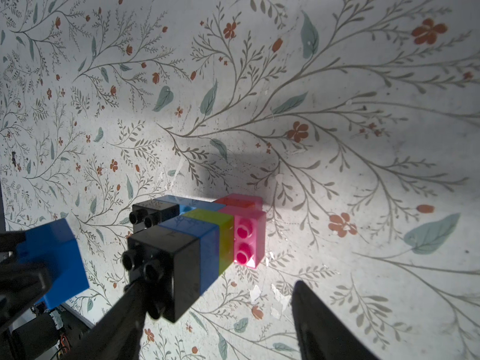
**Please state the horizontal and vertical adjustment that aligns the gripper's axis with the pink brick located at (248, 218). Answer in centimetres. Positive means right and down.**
1.5, -0.8

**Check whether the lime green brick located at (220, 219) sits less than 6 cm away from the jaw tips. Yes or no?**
yes

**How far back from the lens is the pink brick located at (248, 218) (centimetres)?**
12.9

